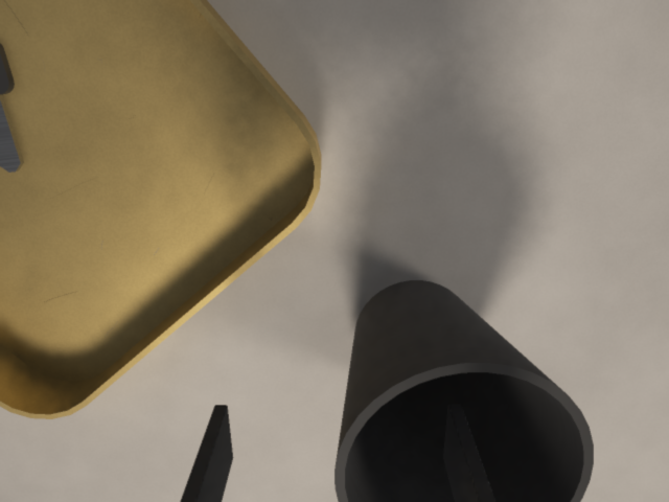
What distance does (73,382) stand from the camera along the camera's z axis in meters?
0.225

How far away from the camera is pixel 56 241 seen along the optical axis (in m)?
0.204

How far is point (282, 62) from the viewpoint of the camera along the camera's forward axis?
0.610ft

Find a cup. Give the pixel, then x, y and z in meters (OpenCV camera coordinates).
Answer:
(412, 425), at (0.033, 0.074, 0.207)

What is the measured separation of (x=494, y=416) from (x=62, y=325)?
0.189 metres

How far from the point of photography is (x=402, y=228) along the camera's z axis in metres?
0.209

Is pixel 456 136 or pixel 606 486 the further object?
pixel 606 486

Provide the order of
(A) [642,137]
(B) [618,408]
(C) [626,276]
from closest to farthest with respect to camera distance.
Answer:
(A) [642,137] → (C) [626,276] → (B) [618,408]

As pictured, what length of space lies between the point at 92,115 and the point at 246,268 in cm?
8.4

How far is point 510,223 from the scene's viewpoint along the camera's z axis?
210 mm

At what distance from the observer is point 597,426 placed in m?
0.246

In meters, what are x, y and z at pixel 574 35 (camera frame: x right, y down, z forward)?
(0.091, -0.082, 0.186)

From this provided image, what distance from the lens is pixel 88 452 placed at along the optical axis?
0.243 meters

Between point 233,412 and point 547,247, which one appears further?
point 233,412

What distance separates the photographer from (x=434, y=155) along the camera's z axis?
0.199 meters

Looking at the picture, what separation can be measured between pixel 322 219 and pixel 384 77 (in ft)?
0.202

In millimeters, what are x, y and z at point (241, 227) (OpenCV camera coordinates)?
(-39, -10, 204)

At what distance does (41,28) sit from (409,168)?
147 mm
